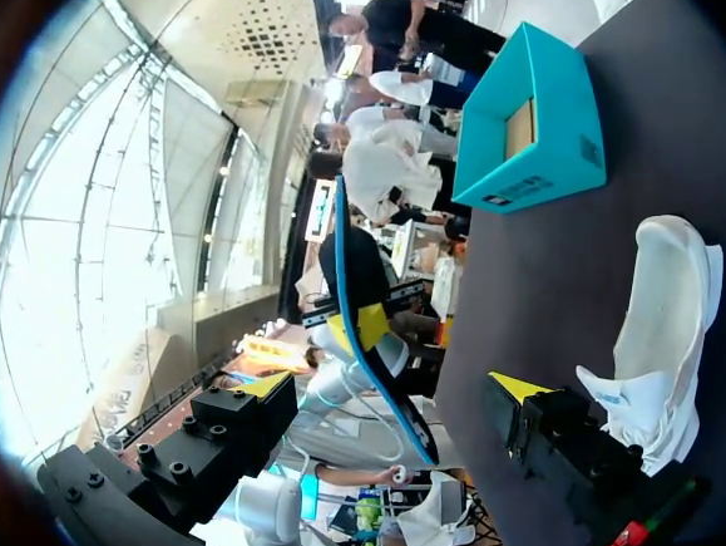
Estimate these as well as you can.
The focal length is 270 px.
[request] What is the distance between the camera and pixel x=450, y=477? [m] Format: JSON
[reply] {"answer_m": 1.170}
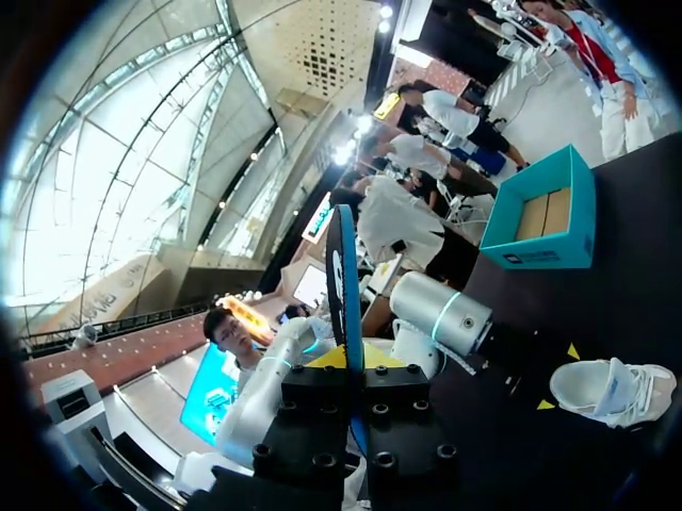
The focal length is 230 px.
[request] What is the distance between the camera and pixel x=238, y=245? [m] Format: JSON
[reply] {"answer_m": 6.044}
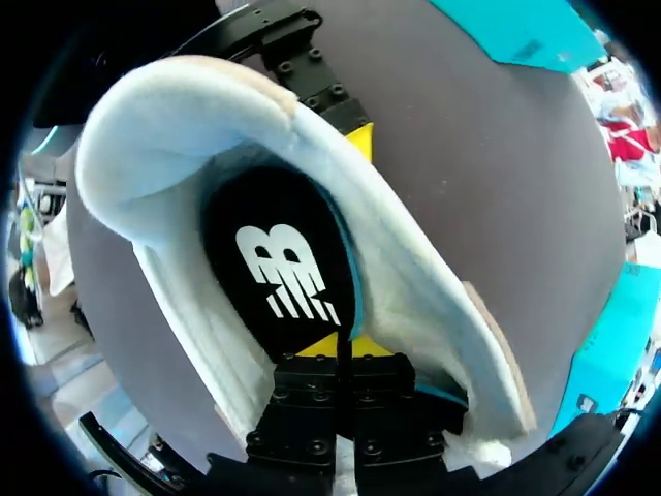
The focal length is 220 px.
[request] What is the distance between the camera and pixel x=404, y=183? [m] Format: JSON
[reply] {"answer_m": 0.132}
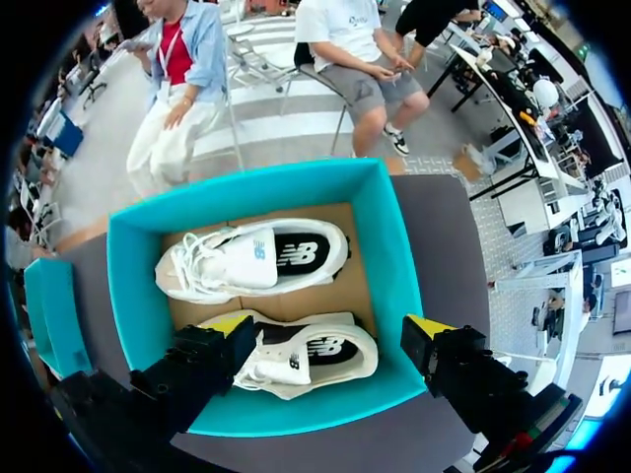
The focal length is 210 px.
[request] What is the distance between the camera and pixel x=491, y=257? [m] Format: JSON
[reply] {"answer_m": 1.375}
